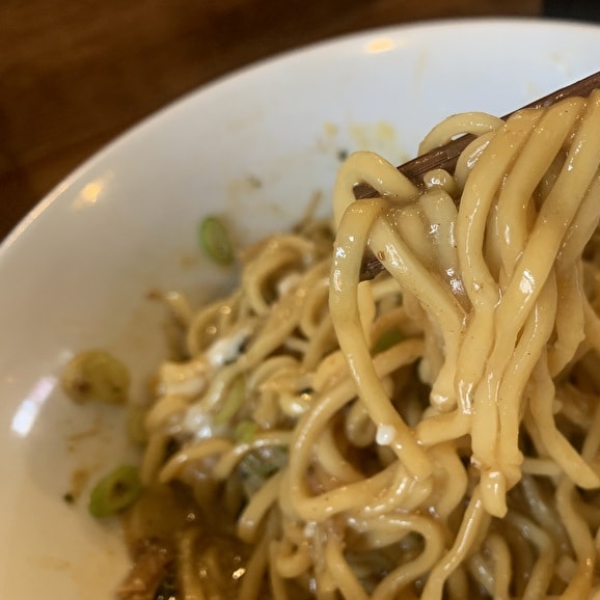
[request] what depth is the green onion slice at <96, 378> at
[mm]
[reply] Depth: 224 mm.
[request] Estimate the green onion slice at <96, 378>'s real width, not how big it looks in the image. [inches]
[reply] That'd be about 0.4 in.
